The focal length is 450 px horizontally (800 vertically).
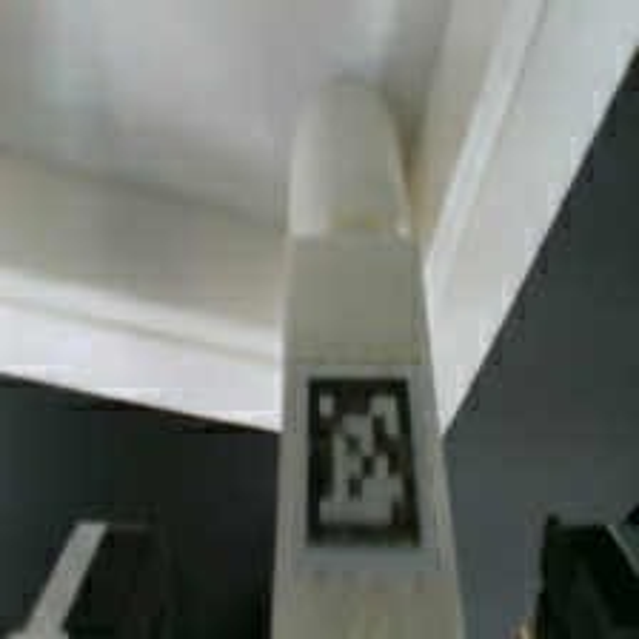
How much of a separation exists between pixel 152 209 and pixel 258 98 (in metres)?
0.04

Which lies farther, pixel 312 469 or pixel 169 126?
pixel 169 126

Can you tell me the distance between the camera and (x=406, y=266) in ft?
0.34

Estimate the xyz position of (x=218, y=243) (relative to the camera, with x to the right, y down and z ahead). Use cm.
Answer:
(-3.4, -1.3, 14.3)

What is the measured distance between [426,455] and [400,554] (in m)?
0.01

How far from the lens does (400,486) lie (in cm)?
8.5

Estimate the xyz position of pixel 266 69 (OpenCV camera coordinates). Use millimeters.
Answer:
(-16, -38, 126)

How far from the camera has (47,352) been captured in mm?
138

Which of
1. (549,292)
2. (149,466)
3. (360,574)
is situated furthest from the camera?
(149,466)

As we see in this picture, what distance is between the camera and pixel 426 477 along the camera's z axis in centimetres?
8.6

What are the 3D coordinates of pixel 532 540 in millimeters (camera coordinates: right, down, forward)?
(120, 73, 261)

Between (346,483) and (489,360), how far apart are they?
0.397ft

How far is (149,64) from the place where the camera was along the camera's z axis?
12.5cm

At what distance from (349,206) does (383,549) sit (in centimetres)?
5.0

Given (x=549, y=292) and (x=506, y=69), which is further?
(x=549, y=292)

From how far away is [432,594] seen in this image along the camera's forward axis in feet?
0.26

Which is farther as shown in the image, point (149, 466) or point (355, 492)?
point (149, 466)

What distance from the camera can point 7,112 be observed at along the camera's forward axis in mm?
131

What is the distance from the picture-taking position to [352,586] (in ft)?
0.26

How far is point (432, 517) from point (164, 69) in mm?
97

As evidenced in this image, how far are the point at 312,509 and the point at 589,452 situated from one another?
0.19 metres

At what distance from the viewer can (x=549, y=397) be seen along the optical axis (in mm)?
199

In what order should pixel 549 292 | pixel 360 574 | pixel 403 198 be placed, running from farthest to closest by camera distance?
pixel 549 292, pixel 403 198, pixel 360 574
